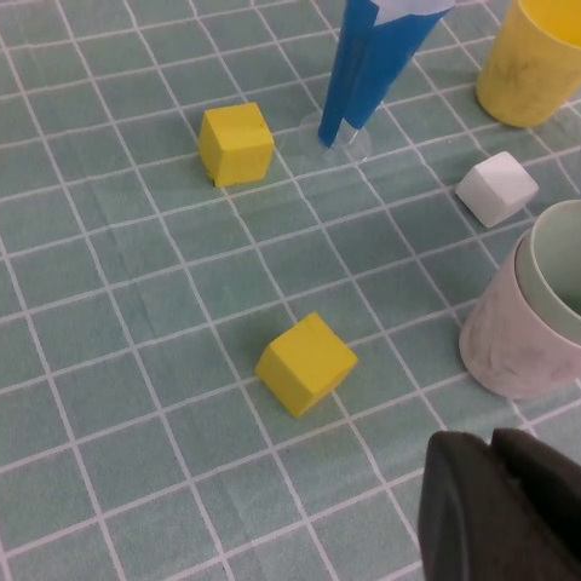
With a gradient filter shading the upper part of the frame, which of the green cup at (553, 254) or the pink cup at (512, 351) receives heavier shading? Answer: the green cup
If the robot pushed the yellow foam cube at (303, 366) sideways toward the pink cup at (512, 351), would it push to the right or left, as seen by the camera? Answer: right
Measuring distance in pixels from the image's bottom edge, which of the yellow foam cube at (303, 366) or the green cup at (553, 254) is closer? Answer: the yellow foam cube
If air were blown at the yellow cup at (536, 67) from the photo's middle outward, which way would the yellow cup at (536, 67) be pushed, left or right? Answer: right
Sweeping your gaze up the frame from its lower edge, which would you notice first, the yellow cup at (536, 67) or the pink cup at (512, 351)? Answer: the pink cup
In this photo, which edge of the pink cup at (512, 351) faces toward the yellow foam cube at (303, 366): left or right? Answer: left
